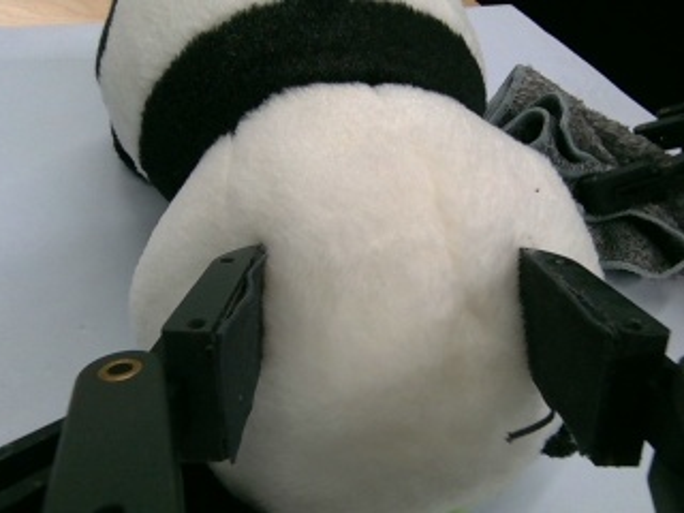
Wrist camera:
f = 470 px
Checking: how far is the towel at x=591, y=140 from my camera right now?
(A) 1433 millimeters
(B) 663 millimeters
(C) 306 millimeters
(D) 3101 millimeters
C
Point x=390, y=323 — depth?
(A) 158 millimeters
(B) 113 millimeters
B
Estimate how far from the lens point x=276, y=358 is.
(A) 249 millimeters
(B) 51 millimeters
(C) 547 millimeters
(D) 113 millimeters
D
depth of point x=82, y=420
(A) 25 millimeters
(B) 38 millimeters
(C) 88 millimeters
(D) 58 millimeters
D
